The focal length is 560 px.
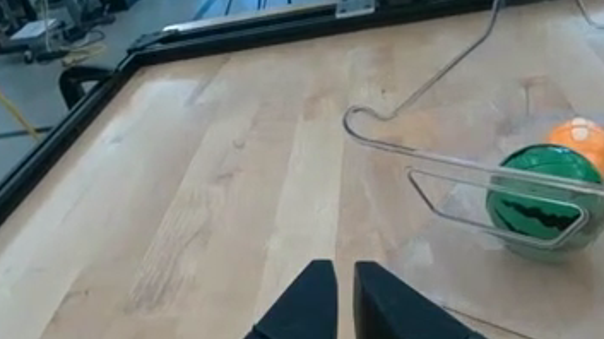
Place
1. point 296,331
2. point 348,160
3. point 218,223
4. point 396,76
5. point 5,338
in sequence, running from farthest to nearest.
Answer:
point 396,76
point 348,160
point 218,223
point 5,338
point 296,331

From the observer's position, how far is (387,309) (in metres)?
0.082

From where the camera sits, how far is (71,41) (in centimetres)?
370.8

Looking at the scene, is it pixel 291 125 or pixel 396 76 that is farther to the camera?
pixel 396 76

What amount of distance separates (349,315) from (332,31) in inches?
19.10

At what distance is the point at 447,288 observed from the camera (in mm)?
317

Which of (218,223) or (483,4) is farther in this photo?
(483,4)

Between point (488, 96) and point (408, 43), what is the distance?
0.174 m

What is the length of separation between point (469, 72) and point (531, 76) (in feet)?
0.190

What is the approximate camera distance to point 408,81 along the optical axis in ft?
1.845

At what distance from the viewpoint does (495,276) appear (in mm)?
318

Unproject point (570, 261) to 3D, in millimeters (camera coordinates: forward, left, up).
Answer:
(315, -154, -53)

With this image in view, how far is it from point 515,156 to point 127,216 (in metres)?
0.302

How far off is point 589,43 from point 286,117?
307 millimetres

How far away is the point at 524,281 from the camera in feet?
1.018

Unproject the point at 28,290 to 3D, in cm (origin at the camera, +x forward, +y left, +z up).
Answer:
(39.4, 19.9, -8.8)

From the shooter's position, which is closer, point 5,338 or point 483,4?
point 5,338

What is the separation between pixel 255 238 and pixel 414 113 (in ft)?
0.653

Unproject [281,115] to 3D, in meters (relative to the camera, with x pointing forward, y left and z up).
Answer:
(0.555, 0.021, 0.053)

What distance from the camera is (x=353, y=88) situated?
57.2 cm

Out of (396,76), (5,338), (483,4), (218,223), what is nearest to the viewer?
(5,338)

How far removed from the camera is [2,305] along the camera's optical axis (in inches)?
15.15

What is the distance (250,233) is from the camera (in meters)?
0.399
